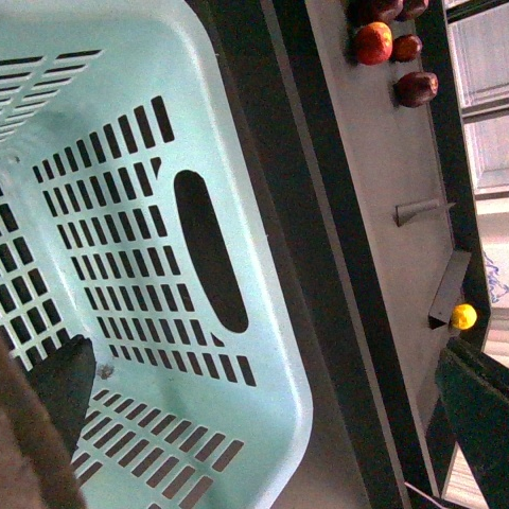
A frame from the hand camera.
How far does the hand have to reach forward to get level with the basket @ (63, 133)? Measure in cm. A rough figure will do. 21
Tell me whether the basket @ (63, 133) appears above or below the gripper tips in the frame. above
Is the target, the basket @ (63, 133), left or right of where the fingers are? left
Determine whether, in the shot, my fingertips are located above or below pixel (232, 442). above
